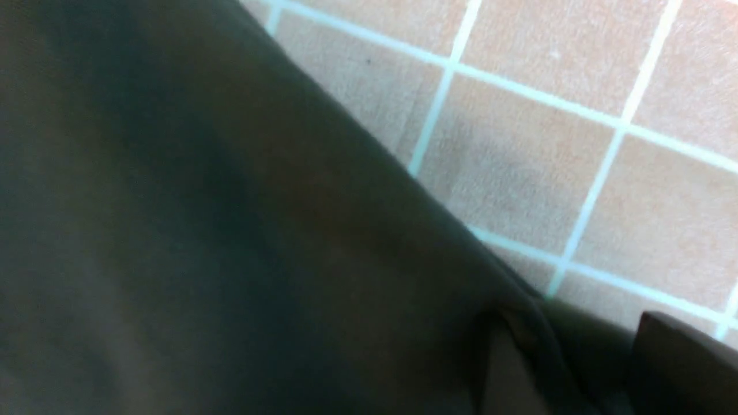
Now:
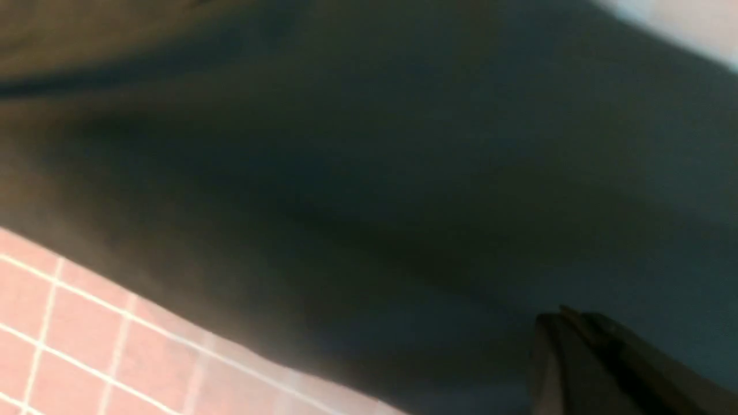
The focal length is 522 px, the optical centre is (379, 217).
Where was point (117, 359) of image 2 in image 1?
out of view
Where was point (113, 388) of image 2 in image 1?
out of view
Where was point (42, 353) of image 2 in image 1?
out of view
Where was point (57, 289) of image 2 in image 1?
out of view
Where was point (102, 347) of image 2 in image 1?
out of view
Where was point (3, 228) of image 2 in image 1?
out of view
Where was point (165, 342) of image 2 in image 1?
out of view
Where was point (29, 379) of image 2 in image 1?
out of view
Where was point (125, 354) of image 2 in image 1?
out of view
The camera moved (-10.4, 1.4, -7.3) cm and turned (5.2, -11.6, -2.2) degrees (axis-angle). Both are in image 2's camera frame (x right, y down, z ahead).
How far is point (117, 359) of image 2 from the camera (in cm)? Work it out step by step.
In image 1: out of view, so can't triangulate
Estimated depth ≈ 27.1 cm
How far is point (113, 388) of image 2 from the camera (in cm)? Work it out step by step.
In image 1: out of view, so can't triangulate
Estimated depth ≈ 27.2 cm
